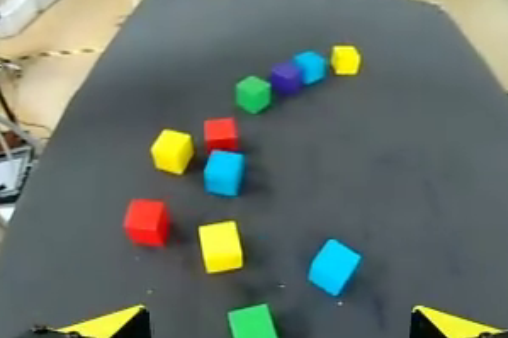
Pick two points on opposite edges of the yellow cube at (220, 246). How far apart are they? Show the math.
Real size ≈ 4.2 cm
Opposite edges: (216, 223), (225, 271)
Size in the image = √((225 - 216)² + (271 - 223)²) = 49 px
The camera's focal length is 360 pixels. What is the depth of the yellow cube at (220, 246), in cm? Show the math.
Distance from the camera = focal length × real size / size in the image = 360 × 4.2 / 49 = 30.9 cm
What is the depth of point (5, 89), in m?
1.605
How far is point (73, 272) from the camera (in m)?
0.282
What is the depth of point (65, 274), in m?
0.279
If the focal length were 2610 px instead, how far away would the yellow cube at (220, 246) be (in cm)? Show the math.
Distance from the camera = focal length × real size / size in the image = 2610 × 4.2 / 49 = 223.7 cm
